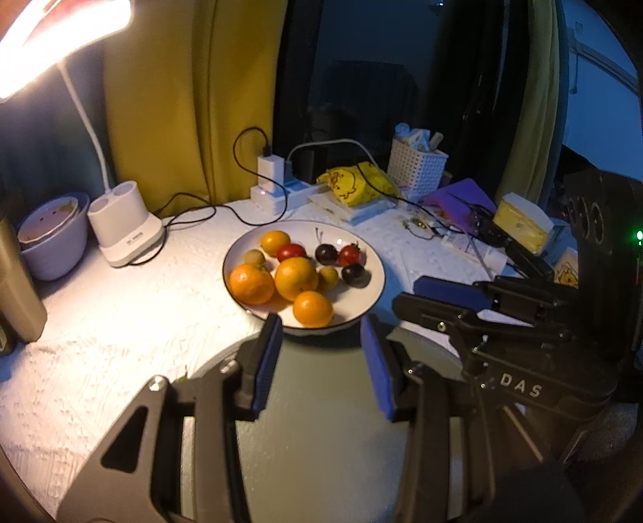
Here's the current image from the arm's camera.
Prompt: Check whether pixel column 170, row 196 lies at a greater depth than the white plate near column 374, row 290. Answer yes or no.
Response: yes

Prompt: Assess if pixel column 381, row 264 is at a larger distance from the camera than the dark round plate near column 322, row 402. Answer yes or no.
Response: yes

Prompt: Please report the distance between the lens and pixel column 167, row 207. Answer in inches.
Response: 14.0

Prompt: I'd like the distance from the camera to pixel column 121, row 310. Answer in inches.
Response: 8.1

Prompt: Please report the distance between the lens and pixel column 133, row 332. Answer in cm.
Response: 19.1

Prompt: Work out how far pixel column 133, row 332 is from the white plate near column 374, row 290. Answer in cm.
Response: 26.2

